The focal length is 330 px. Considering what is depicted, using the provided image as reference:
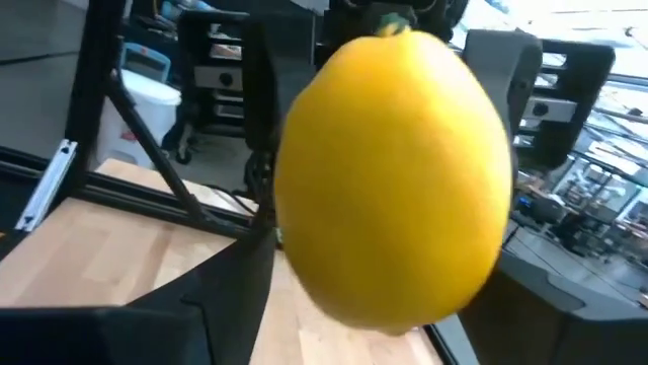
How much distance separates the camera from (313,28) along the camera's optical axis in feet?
0.425

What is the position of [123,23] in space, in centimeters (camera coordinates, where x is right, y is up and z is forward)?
(-30.7, 23.9, 48.9)

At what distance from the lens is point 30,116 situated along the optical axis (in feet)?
7.381

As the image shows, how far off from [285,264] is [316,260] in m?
0.636

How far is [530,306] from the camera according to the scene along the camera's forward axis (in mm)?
64

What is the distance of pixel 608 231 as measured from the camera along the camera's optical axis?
4.741 metres

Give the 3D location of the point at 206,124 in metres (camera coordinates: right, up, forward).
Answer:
(-0.062, 0.030, 0.167)

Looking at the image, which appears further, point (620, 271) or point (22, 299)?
point (620, 271)

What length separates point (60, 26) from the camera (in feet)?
12.536

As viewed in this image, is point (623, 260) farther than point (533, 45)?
Yes

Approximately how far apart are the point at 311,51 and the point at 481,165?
0.087m

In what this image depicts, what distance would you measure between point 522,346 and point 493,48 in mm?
107

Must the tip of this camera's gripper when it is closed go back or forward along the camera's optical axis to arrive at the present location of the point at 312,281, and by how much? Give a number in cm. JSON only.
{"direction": "back", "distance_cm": 2.9}

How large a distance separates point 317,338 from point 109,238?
380mm

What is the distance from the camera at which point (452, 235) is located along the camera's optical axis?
6.7cm

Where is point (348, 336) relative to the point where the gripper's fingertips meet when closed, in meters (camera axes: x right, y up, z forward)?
(0.027, -0.254, 0.477)

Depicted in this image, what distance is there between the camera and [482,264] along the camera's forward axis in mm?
72

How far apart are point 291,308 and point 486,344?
545 mm

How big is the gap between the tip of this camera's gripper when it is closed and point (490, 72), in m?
0.080

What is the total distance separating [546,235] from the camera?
16.553ft

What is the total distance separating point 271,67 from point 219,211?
62.7 centimetres

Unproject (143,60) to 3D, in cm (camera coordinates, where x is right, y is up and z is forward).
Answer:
(-125.5, 83.5, 222.3)

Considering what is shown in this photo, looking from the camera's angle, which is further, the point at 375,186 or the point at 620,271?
the point at 620,271

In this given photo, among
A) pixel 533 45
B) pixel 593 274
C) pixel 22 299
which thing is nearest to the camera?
pixel 533 45

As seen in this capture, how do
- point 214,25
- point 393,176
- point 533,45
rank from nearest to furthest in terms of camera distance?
point 393,176
point 533,45
point 214,25

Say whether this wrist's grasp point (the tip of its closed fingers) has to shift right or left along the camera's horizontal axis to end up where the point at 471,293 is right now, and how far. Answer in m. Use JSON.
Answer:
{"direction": "right", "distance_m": 0.022}

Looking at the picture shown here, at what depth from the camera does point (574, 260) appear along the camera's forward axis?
4.859 m
